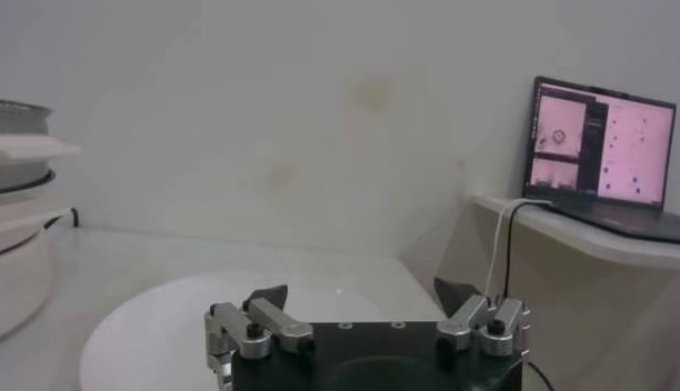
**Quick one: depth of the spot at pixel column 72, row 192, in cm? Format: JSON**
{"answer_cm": 65.7}

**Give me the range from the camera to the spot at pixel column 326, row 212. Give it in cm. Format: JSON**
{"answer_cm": 73.7}

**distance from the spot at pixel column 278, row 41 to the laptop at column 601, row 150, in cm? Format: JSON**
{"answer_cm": 71.0}

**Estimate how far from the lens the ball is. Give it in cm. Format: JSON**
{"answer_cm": null}

